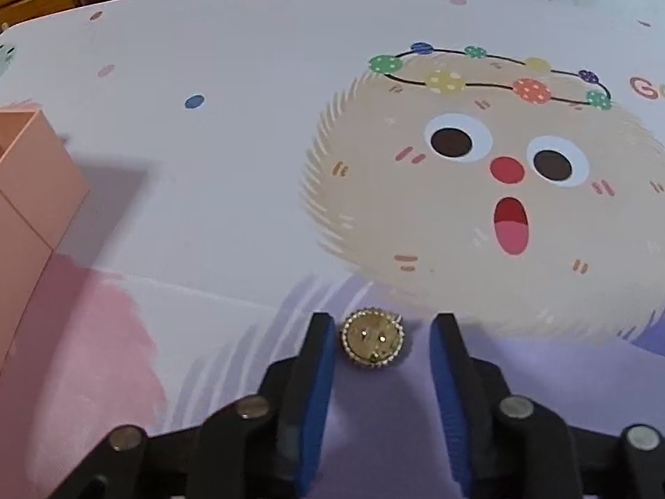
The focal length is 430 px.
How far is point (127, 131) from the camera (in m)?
0.186
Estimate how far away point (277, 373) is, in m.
0.095
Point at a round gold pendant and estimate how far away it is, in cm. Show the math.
Position in the image: (371, 333)
Endpoints: (363, 364), (380, 309)
Size in pixels = sqrt((380 - 363)^2 + (364 - 309)^2) = 58 px
True size: about 1.8 cm
Distance = focal length * true size / size in pixels = 430 * 1.8 / 58 = 13.3 cm
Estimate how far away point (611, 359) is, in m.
0.124
